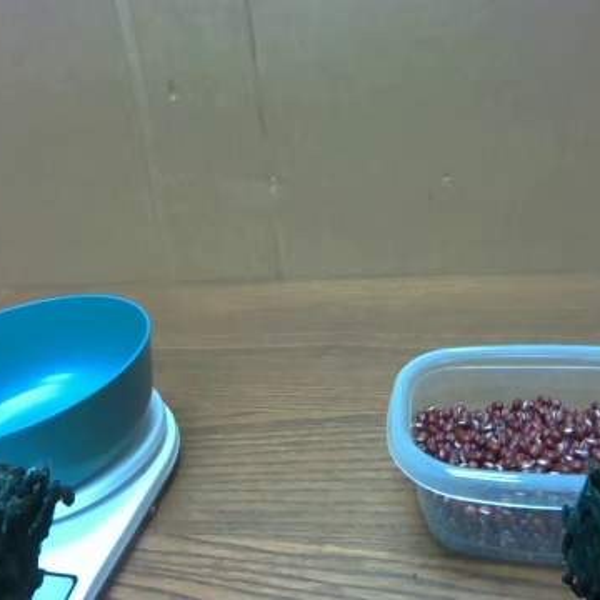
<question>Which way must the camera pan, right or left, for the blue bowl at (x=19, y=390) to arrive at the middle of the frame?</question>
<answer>Left</answer>
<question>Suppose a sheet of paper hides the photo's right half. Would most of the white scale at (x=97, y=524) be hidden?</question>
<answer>No</answer>
